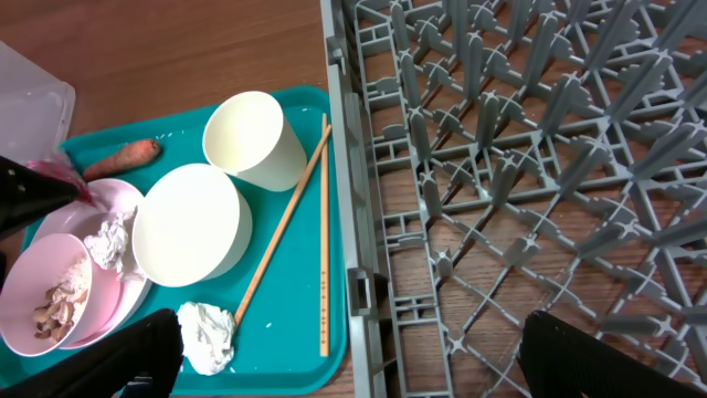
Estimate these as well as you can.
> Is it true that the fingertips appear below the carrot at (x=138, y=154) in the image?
yes
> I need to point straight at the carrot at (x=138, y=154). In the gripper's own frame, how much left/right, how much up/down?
left by 25.0 cm, down by 5.6 cm
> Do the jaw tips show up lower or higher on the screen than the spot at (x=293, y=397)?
higher
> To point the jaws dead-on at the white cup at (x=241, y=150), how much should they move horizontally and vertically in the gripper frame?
left by 10.7 cm, down by 3.1 cm
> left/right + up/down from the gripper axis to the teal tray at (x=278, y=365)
left by 6.5 cm, down by 19.8 cm
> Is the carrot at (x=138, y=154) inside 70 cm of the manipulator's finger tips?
yes
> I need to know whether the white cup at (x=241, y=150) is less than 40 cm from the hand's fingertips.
yes
